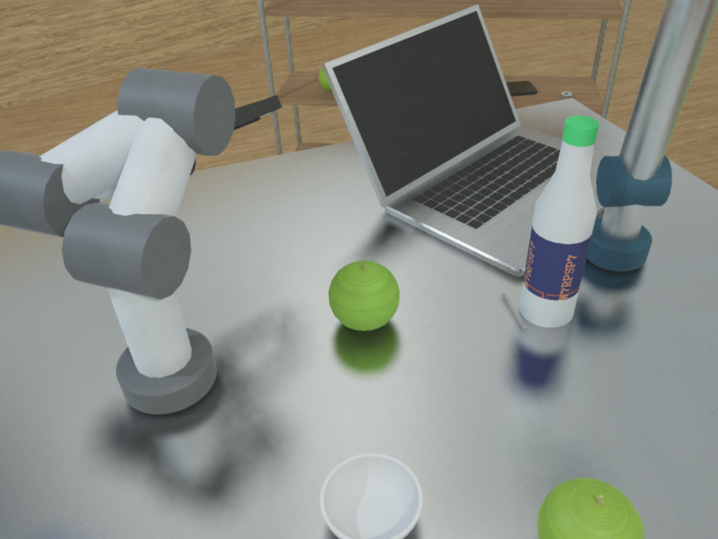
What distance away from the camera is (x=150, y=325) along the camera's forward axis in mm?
580

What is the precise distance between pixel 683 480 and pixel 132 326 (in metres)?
0.506

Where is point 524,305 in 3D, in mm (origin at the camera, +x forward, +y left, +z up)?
(711, -186, -41)

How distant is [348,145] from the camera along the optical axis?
1066 mm

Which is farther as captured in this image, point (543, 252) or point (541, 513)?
point (543, 252)

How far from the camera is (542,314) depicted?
695mm

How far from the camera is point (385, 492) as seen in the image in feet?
1.789

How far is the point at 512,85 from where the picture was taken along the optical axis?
63.30 inches

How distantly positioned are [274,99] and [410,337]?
31.4cm

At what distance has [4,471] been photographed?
0.582 m

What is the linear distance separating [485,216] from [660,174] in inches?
8.92

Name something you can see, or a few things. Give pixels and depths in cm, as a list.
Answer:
- bowl [371,498]: 54.3 cm
- bottle [562,230]: 62.5 cm

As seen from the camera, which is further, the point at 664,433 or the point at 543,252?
the point at 543,252

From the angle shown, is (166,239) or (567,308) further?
(567,308)

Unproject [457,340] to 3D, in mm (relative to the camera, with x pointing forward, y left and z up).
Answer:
(694, -108, -77)

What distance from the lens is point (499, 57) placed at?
3631 mm

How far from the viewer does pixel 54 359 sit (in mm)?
694

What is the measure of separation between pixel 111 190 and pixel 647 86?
54.8 centimetres
